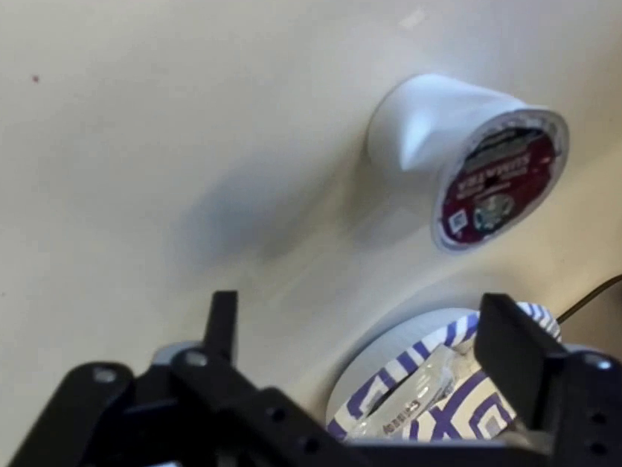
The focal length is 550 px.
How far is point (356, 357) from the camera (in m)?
0.259
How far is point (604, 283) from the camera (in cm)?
35.2
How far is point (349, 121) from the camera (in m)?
0.188
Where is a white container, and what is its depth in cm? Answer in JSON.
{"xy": [469, 145], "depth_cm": 15.6}
